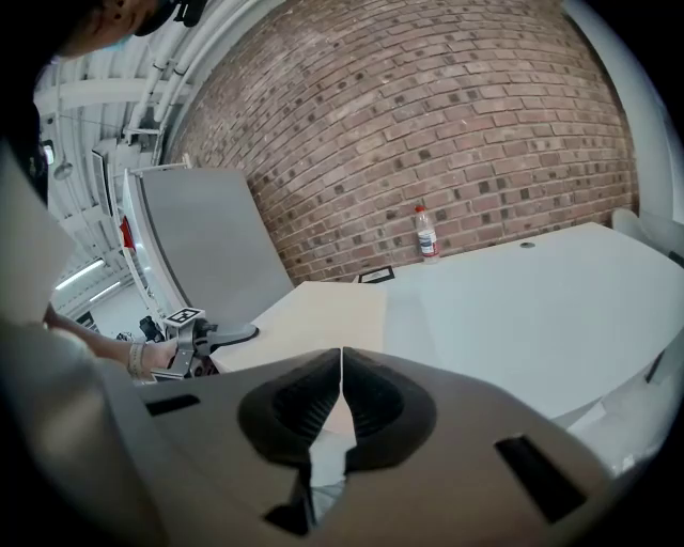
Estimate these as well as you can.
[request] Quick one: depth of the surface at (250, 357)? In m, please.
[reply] Depth: 0.197 m.
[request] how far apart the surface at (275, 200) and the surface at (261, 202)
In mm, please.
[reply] 107 mm
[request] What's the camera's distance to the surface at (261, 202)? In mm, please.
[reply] Roughly 813 mm.
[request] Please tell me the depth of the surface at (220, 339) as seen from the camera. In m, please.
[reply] Estimated at 0.217 m.
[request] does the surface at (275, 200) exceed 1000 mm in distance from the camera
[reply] No.
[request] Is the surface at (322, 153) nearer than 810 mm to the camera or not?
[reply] Yes.
